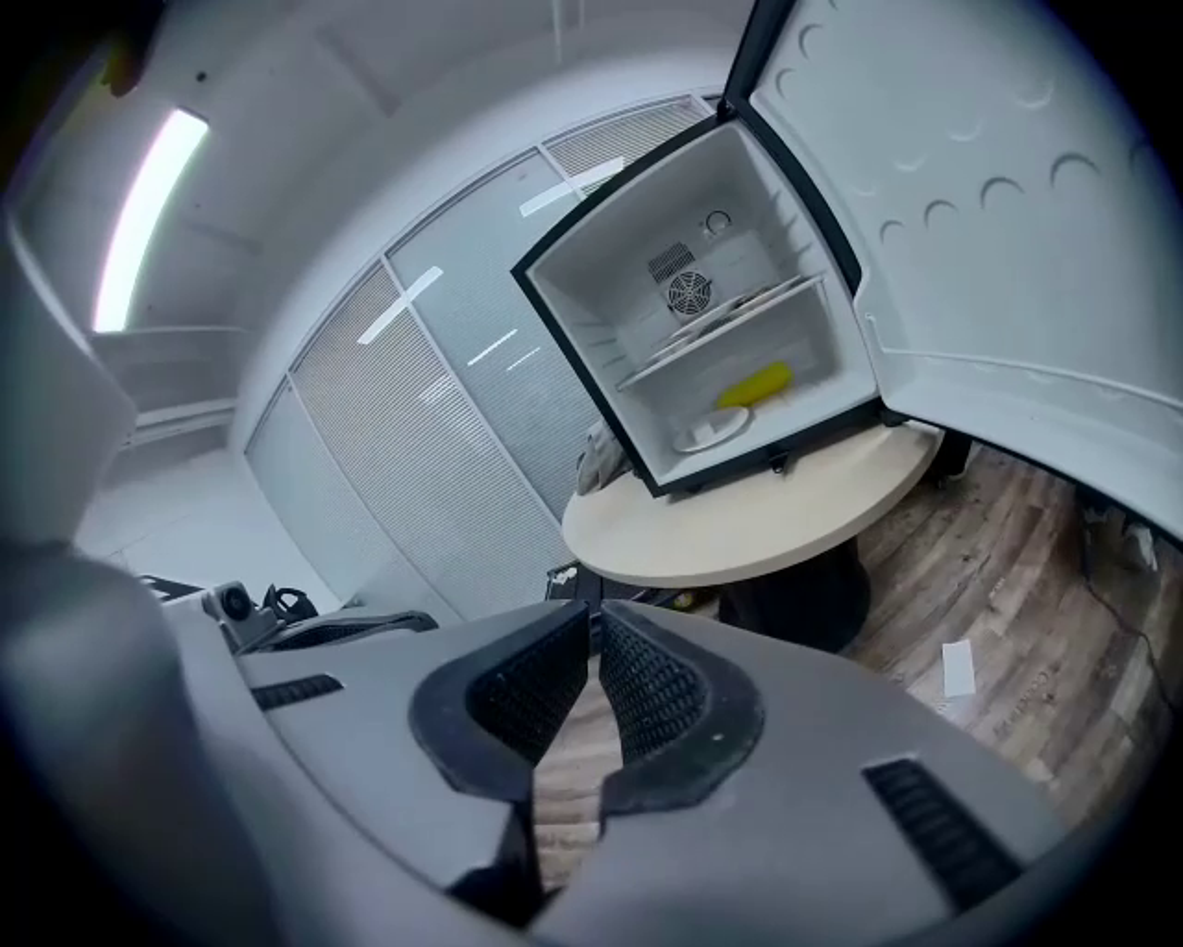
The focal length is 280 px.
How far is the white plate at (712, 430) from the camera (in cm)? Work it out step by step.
Physical span ≈ 15.3 cm
Edge pixels: (672, 446), (749, 413)
Span in pixels = √((749 - 672)² + (446 - 413)²) = 84 px
Depth = focal length · physical span / span in pixels = 280 · 15.3 / 84 = 51.0 cm
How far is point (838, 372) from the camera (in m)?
0.373
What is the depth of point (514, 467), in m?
1.521
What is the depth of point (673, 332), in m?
0.532
